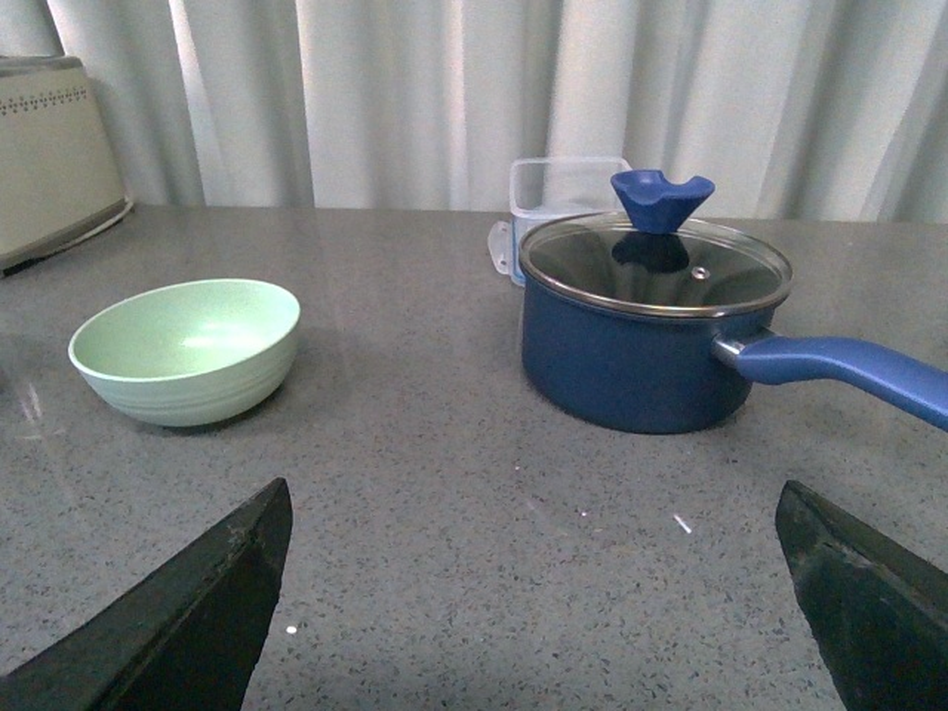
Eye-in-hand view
### Pulling the green bowl at (188, 354) toward the side edge of the photo it's farthest from: left or right?
Right.

### From the camera's view, is it false that the long handle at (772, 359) is to the right of the gripper?
No.

### Where should a robot be, left or right of the long handle, to push it away from the side edge of the picture it's nearest?
Right.

